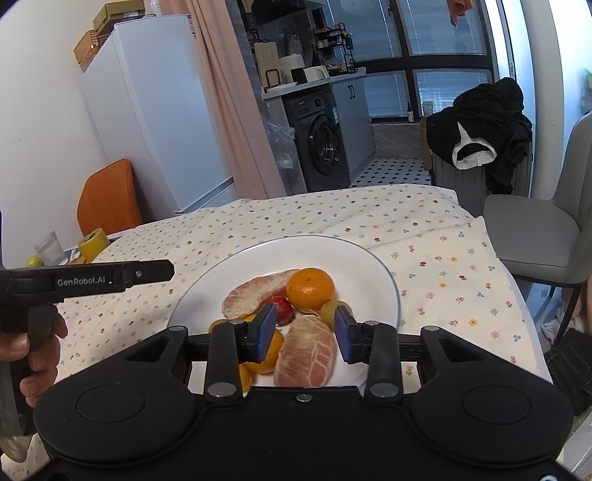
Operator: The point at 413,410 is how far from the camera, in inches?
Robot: 1.9 in
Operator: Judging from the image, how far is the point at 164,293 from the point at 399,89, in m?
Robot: 2.649 m
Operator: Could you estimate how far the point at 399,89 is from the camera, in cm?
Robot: 220.0 cm
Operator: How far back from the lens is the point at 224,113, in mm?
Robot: 1093 mm
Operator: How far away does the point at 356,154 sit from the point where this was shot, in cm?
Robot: 225.0 cm
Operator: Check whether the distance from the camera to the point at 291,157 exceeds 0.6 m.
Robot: yes
